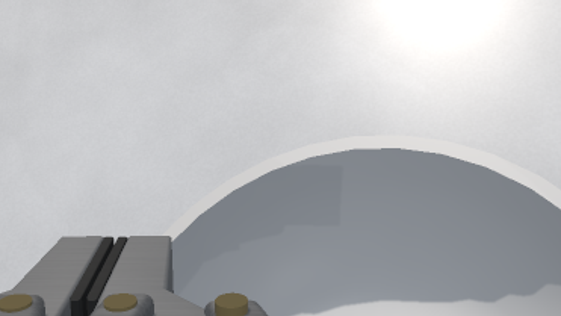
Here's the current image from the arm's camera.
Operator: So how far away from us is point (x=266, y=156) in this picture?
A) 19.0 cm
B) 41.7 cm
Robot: A)
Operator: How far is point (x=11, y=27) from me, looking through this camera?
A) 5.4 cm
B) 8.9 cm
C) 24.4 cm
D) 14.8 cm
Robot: C)
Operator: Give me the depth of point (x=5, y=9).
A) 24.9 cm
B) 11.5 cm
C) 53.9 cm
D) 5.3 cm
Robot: A)
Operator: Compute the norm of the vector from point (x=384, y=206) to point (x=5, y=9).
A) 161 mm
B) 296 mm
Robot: A)
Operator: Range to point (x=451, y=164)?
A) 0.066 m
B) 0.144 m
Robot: B)
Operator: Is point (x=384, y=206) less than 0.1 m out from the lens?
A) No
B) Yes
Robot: A)
